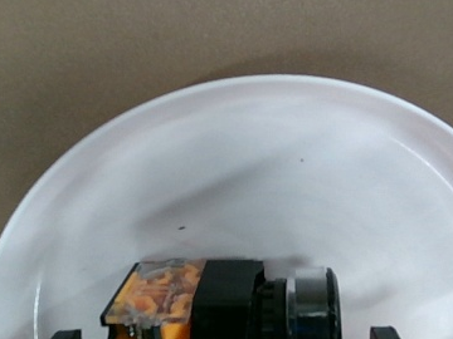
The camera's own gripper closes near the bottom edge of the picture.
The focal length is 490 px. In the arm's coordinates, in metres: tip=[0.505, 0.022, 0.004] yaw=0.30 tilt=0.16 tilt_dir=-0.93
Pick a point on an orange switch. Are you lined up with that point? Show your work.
Orange switch: at (217, 329)
Where the gripper would land: (225, 337)
Gap right in the image: about -0.002 m
Gap up in the image: about 0.021 m
Image right, in the arm's axes = (cos(yaw), sin(yaw)) = (cos(0.30), sin(0.30)) = (0.955, 0.296)
Image up, in the arm's axes = (-sin(yaw), cos(yaw)) = (-0.296, 0.955)
Move = gap right * image right + gap up * image up = -0.002 * (0.955, 0.296) + 0.021 * (-0.296, 0.955) = (-0.008, 0.019) m
New position = tip + move = (0.505, 0.022) + (-0.008, 0.019) = (0.497, 0.041) m
Length of the move = sqrt((-0.008)^2 + 0.019^2) = 0.021 m
Lined up (within 0.02 m)? 0.021 >= 0.02, so no
